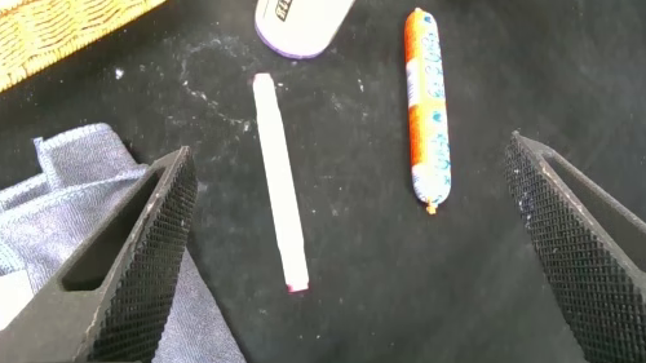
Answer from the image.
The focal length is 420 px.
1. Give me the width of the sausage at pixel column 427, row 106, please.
Close to 28 mm.
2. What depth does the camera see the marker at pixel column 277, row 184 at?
281 mm, roughly.
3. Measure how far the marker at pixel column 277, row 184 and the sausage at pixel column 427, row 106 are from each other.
I get 130 mm.
